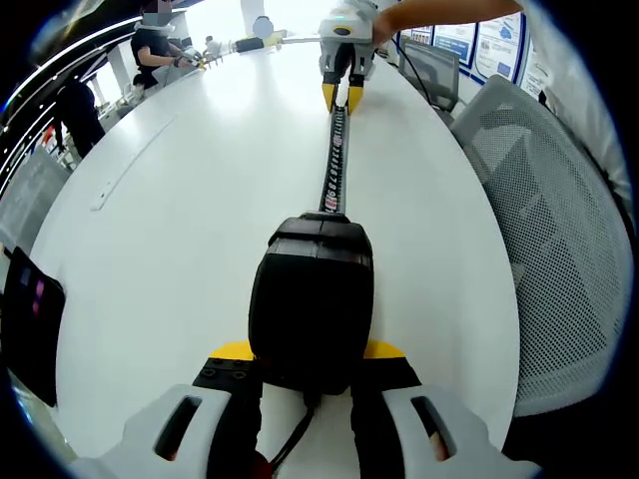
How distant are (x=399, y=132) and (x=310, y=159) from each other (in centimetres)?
15.6

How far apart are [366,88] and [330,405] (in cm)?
54.9

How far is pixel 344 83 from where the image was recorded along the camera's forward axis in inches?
15.40

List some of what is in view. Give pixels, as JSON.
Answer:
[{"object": "grey mesh-backed office chair", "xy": [559, 249]}]

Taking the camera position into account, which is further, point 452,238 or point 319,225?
point 452,238

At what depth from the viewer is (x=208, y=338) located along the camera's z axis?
0.444 ft

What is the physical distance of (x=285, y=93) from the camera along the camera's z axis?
366mm

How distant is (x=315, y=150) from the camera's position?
24.3 centimetres

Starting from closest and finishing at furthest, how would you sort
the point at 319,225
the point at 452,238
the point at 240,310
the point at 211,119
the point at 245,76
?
the point at 319,225 < the point at 240,310 < the point at 452,238 < the point at 211,119 < the point at 245,76

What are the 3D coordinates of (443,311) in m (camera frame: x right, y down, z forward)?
(0.106, 0.057, 0.140)

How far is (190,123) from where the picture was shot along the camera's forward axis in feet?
1.08

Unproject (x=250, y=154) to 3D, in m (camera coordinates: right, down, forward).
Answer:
(-0.080, -0.111, 0.245)

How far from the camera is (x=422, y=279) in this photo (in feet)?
0.51

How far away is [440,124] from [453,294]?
325 mm

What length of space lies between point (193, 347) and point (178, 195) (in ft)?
0.58

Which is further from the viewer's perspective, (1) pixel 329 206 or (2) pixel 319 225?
(1) pixel 329 206

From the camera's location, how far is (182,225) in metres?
0.19

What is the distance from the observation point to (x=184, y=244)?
7.04 inches
